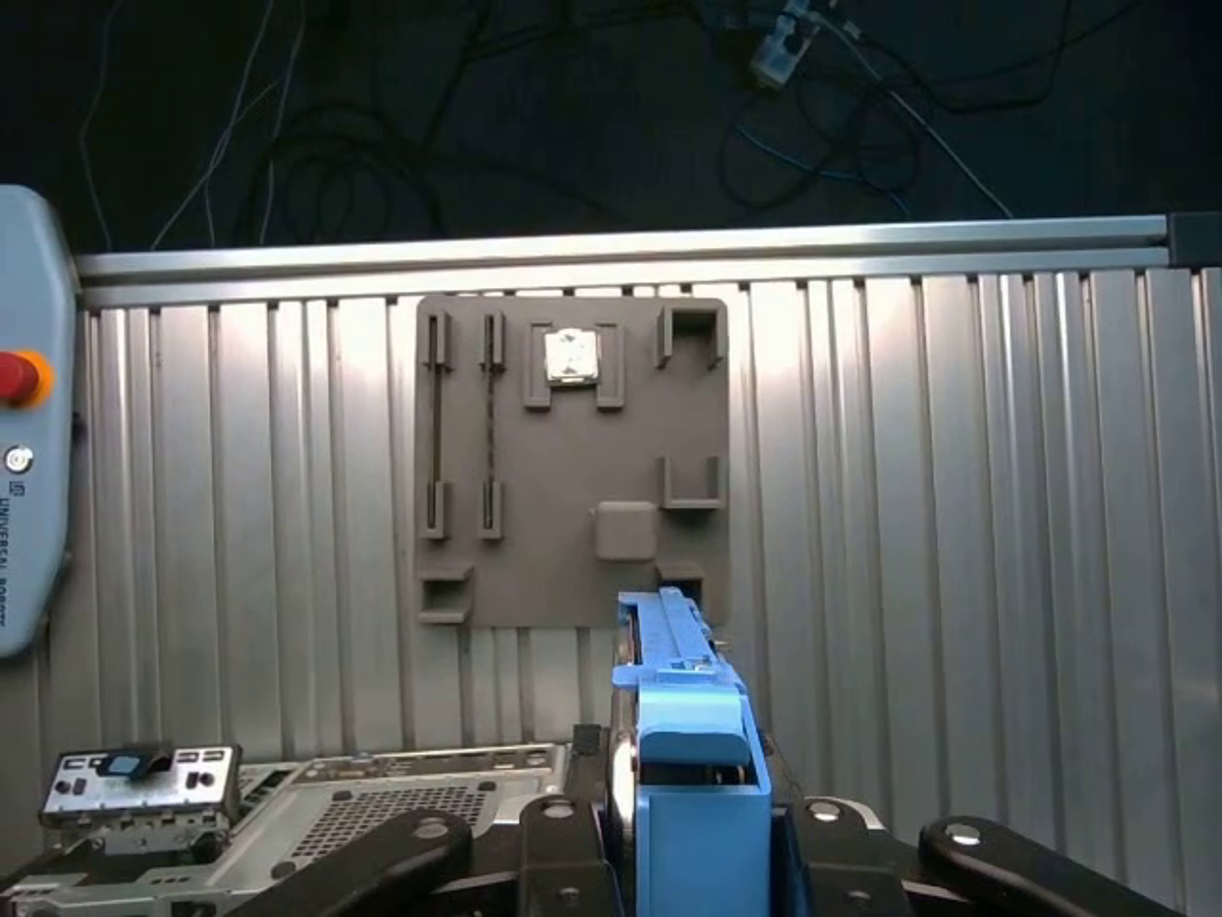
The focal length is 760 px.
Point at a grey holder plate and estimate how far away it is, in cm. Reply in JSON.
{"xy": [575, 518], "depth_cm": 49.6}
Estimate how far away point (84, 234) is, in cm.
134.3
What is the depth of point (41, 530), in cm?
46.4
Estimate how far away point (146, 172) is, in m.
1.35
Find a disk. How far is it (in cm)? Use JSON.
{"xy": [673, 734], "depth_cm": 11.0}
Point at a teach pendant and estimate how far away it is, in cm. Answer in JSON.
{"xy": [29, 423], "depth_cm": 46.5}
